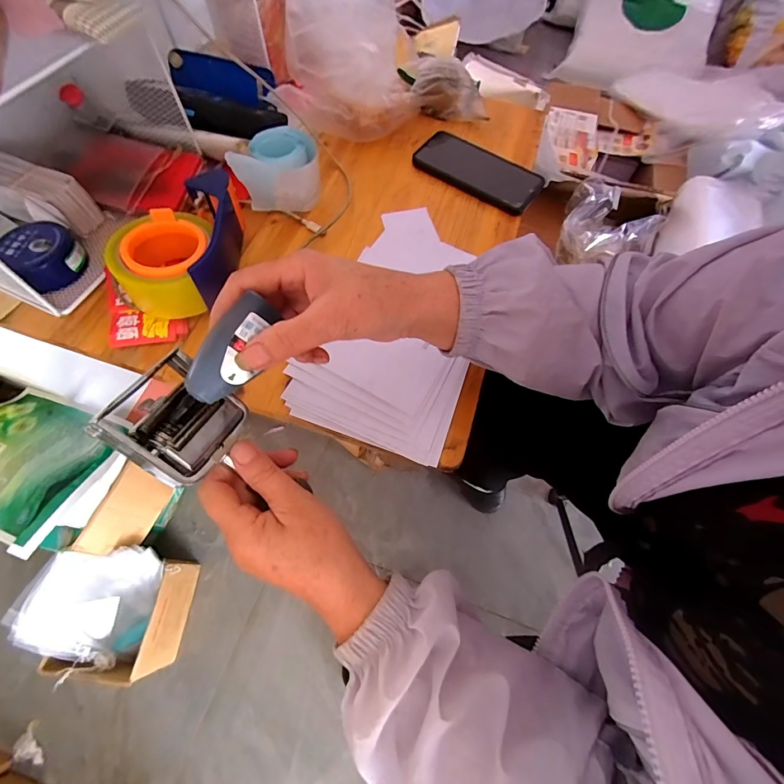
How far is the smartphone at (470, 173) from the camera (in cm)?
48.6
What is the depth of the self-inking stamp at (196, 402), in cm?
24.2
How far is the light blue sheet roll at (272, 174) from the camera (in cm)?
42.7
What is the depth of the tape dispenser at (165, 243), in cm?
37.9
